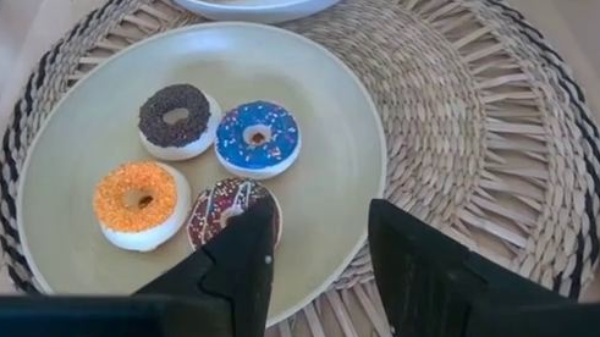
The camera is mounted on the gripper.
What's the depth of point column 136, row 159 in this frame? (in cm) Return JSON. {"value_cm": 23.8}
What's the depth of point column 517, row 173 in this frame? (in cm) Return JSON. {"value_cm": 23.1}
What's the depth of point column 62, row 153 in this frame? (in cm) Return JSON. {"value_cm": 22.8}
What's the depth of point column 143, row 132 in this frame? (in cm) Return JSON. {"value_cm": 22.7}
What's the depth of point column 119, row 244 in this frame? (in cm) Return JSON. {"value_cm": 20.0}
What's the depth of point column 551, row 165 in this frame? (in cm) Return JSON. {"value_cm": 23.3}
